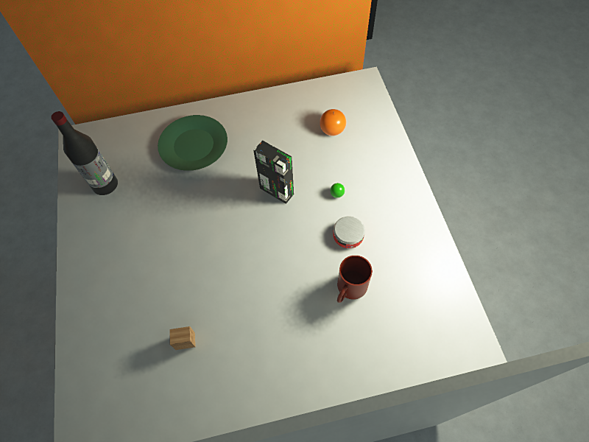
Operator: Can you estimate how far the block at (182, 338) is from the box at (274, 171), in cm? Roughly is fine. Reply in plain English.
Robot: Around 48 cm.
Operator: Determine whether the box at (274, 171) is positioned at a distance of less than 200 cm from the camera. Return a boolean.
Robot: True
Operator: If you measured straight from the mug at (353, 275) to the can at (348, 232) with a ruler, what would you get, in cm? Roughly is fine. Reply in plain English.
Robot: The distance is about 11 cm.
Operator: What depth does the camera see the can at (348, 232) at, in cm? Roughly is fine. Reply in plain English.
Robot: About 126 cm.
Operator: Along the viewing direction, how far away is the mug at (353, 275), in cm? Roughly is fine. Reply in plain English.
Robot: It's about 123 cm away.
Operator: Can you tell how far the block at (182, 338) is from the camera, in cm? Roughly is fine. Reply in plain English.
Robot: Depth: 111 cm.
